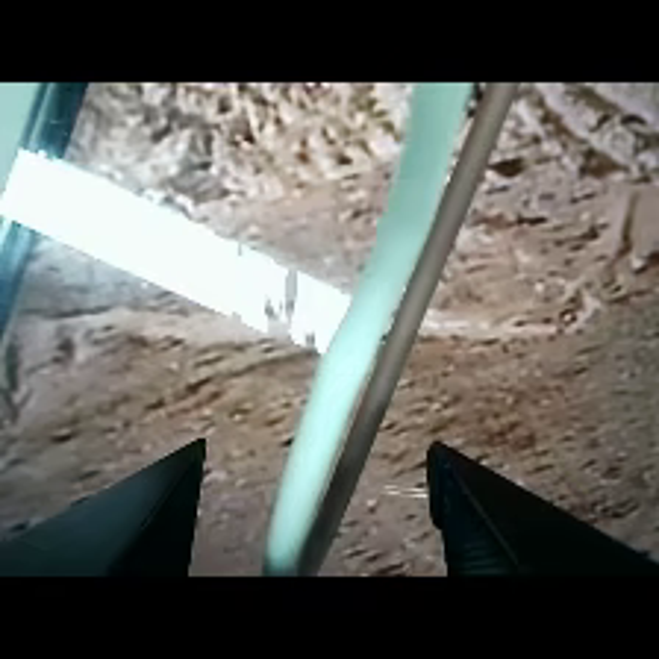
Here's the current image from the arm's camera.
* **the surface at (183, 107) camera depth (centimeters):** 12.7
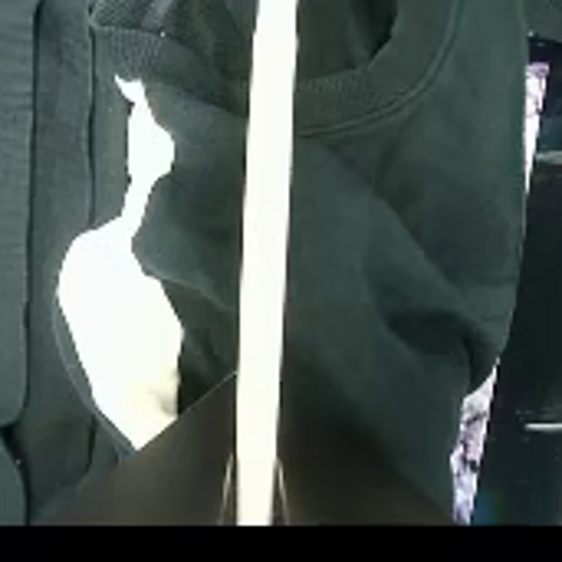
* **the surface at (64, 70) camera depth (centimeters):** 29.9
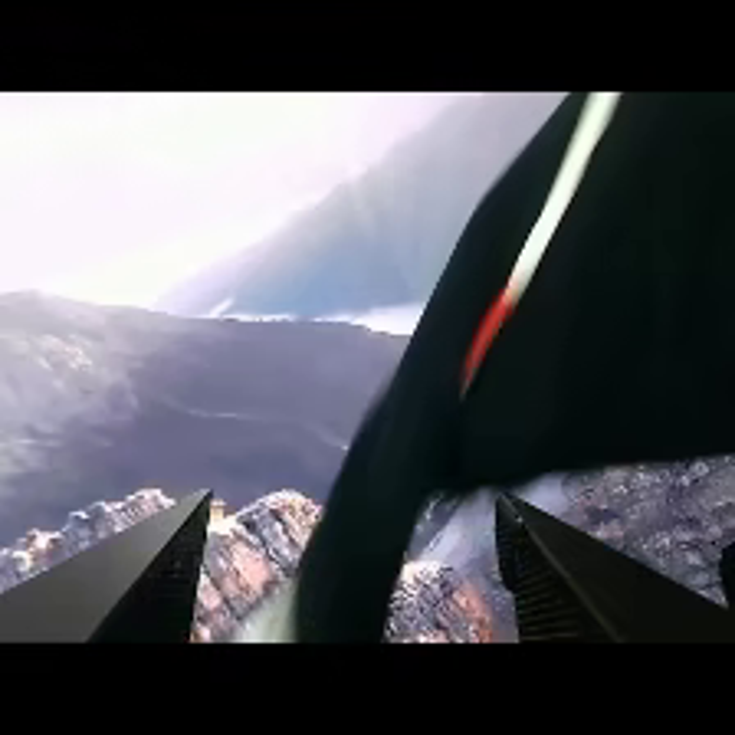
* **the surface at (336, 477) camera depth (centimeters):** 50.0
